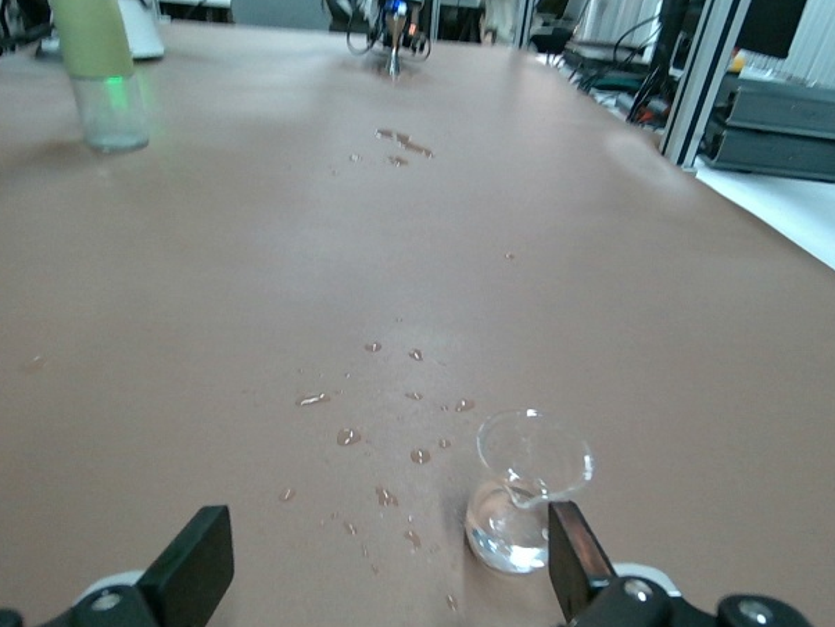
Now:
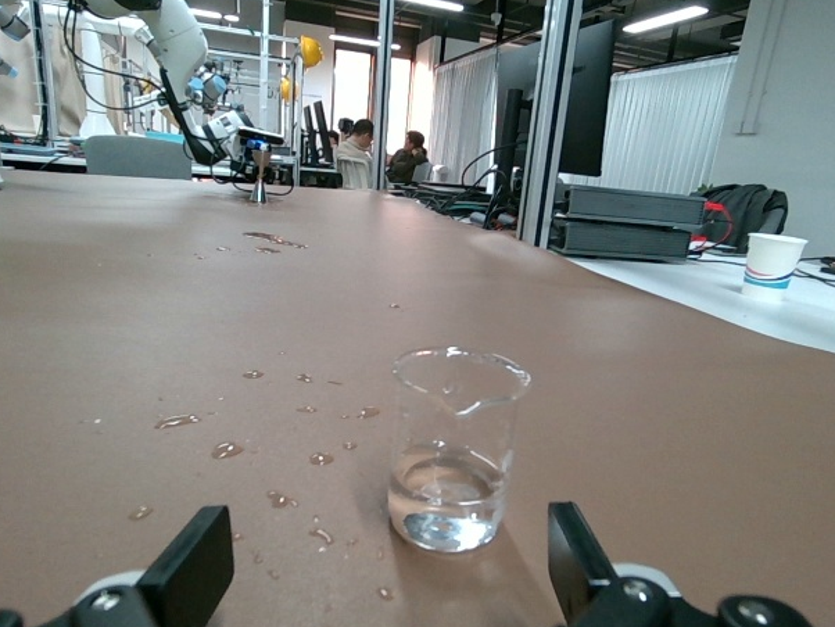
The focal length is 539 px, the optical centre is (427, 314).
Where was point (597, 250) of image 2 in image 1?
[755, 164]
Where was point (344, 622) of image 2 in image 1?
[420, 621]
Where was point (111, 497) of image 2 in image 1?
[266, 475]
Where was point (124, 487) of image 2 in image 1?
[274, 466]
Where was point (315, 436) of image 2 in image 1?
[418, 428]
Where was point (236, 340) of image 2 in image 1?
[361, 298]
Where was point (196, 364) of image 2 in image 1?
[327, 327]
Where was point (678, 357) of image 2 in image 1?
[794, 357]
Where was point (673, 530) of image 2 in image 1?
[706, 584]
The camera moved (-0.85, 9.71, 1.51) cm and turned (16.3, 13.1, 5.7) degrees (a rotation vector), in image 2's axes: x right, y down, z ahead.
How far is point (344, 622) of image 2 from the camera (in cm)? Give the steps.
In image 1: (420, 621)
Lens distortion: small
Without the rotation = (420, 621) rotated by (-16.3, -13.1, -5.7) degrees = (324, 891)
Parallax in y = 891 − 622 = 269 px
Pixels from centre = 891 − 314 = 577 px
Depth = (focal length × move down − pixels from centre × move ahead) ÷ parallax = (539 × 9.71 − 577 × 1.51) ÷ 269 = (5233.69 − 871.27) ÷ 269 = 4362.42 ÷ 269 = 16.2 cm
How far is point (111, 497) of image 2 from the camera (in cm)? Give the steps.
In image 1: (266, 475)
Lens distortion: small
Without the rotation = (266, 475) rotated by (-16.3, -13.1, -5.7) degrees = (111, 722)
Parallax in y = 722 − 497 = 225 px
Pixels from centre = 722 − 314 = 408 px
Depth = (focal length × move down − pixels from centre × move ahead) ÷ parallax = (539 × 9.71 − 408 × 1.51) ÷ 225 = (5233.69 − 616.08) ÷ 225 = 4617.61 ÷ 225 = 20.5 cm
